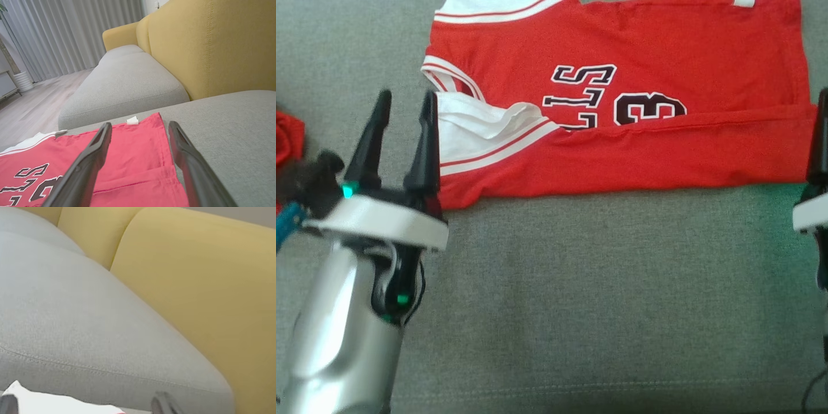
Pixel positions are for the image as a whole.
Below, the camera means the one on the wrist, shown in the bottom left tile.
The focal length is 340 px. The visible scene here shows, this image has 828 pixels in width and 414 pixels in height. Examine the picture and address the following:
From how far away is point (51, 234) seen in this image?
1.859 m

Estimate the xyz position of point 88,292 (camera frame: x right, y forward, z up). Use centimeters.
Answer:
(-12.8, 88.9, 4.7)

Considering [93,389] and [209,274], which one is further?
[209,274]

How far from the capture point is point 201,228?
1163mm

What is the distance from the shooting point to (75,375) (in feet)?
1.805

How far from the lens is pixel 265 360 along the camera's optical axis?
0.780 metres

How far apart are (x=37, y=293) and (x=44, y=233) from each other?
115.7 centimetres

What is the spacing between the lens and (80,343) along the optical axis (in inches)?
23.61

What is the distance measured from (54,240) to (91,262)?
36.1 cm

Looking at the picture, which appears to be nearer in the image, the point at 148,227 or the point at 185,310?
the point at 185,310

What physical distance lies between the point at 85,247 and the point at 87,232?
0.101 m

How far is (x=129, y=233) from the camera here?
1586mm

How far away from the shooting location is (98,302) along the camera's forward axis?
831 millimetres

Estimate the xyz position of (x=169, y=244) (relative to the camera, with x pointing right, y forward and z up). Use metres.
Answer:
(0.104, 1.262, 0.221)

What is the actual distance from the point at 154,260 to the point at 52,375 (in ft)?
2.798

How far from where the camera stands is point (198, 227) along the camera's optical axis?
1180 mm

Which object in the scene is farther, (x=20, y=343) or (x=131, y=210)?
(x=131, y=210)
